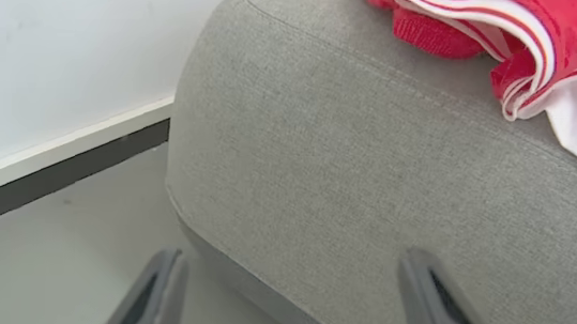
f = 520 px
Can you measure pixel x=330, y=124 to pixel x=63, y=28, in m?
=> 0.353 m
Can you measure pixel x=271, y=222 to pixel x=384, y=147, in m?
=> 0.122 m
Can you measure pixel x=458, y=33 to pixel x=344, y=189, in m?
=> 0.130 m
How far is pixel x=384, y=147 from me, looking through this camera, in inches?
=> 14.5 in
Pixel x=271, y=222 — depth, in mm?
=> 435 mm
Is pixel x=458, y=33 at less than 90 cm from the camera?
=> yes
